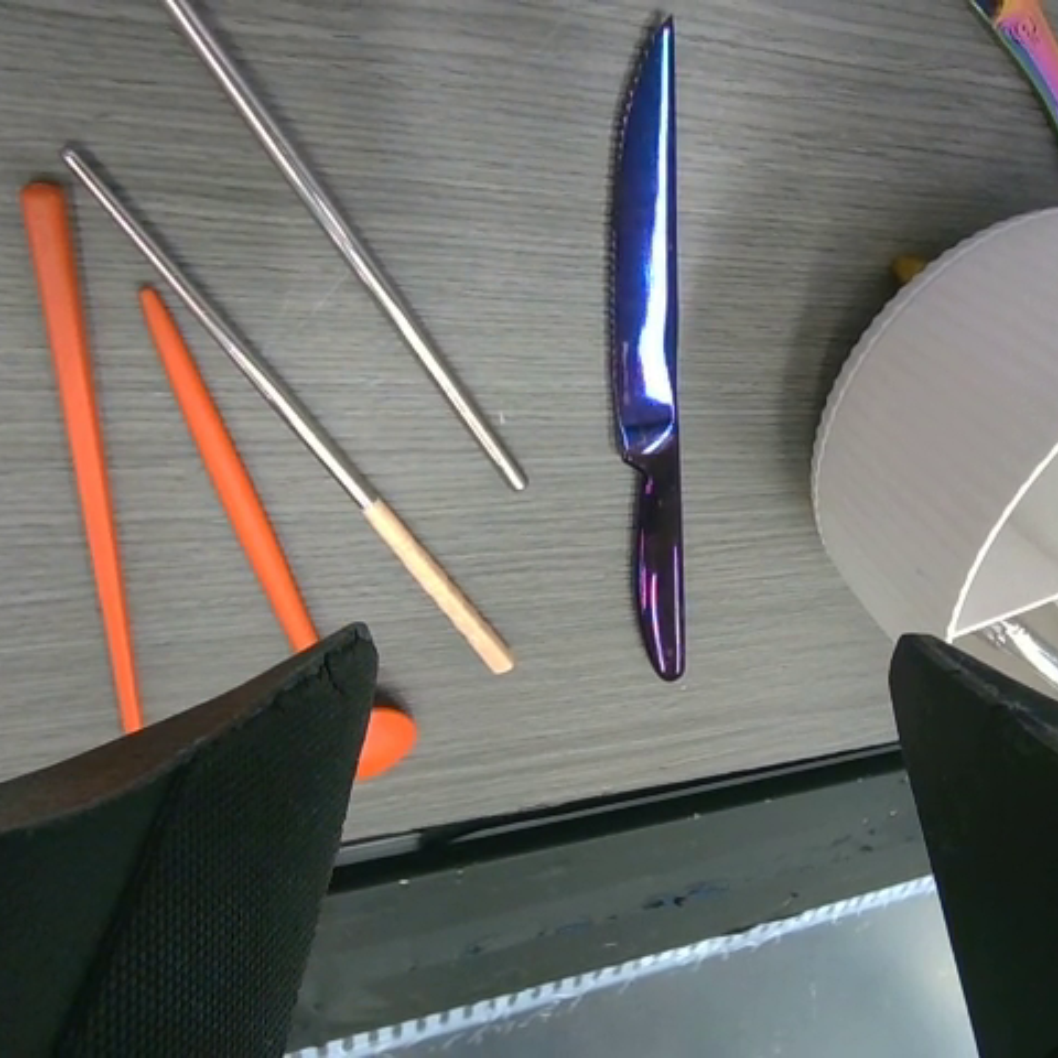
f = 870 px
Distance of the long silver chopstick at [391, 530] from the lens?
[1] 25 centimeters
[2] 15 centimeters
[1]
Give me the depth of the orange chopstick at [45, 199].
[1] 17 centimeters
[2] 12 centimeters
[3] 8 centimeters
[1]
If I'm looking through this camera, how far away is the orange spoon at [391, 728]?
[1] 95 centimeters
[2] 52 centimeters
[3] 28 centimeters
[3]
